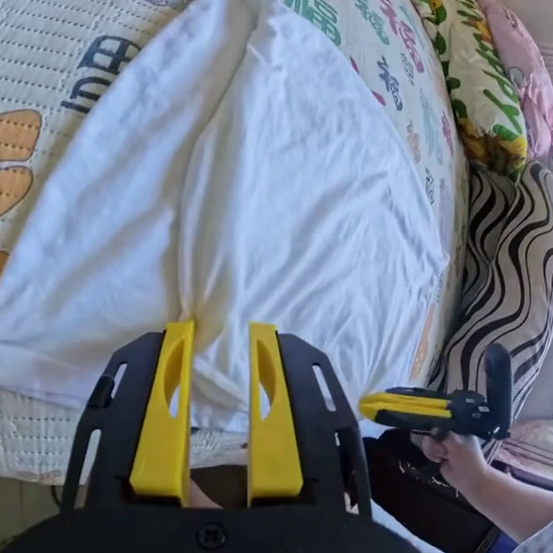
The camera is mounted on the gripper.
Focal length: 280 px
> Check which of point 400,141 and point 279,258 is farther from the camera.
Point 400,141
